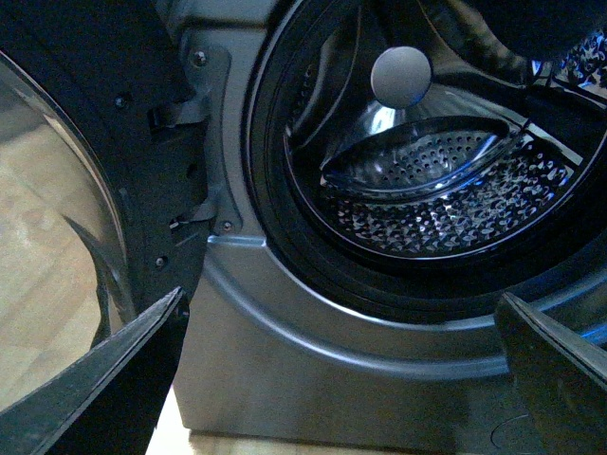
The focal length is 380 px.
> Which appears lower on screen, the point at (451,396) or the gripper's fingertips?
the point at (451,396)
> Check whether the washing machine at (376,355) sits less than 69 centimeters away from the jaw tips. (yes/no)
yes
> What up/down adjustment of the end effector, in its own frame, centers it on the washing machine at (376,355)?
down by 27.4 centimeters
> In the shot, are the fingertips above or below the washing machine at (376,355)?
above
